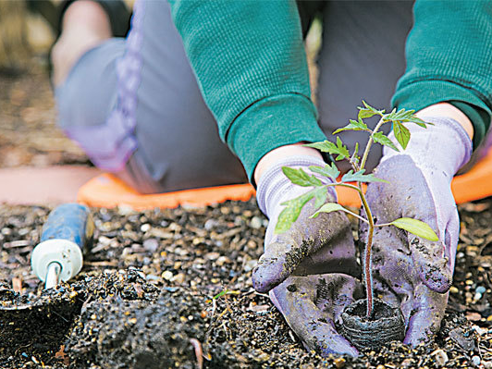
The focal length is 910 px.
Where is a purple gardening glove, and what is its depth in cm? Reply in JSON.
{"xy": [426, 202], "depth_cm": 68.8}
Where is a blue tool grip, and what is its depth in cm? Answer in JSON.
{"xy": [69, 225], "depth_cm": 82.6}
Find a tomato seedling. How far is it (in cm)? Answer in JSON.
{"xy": [354, 177], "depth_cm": 61.6}
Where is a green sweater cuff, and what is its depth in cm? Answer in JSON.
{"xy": [446, 95], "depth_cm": 76.4}
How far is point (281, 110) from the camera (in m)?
0.770
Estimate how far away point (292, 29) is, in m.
0.790
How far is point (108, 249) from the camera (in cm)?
87.1
